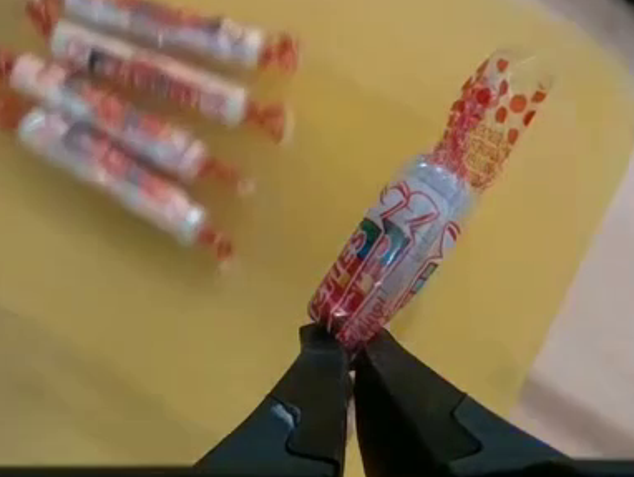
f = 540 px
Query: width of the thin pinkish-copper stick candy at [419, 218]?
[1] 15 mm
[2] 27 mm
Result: 1
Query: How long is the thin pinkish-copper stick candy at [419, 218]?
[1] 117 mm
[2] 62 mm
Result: 2
